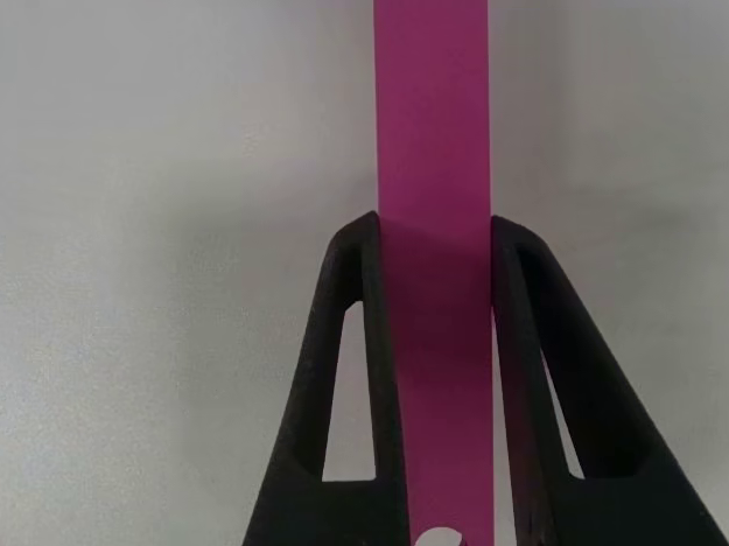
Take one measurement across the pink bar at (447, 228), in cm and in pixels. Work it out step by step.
True size ≈ 1.7 cm
Opposite edges: (381, 230), (490, 228)
Size in the image = √((490 − 381)² + (230 − 228)²) = 109 px
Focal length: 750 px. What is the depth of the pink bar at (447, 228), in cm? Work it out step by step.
Depth = focal length × true size / size in the image = 750 × 1.7 / 109 = 11.7 cm
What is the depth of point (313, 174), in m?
0.143
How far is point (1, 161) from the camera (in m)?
0.143
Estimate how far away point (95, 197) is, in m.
0.144
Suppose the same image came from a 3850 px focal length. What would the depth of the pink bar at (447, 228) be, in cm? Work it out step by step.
Depth = focal length × true size / size in the image = 3850 × 1.7 / 109 = 60.0 cm
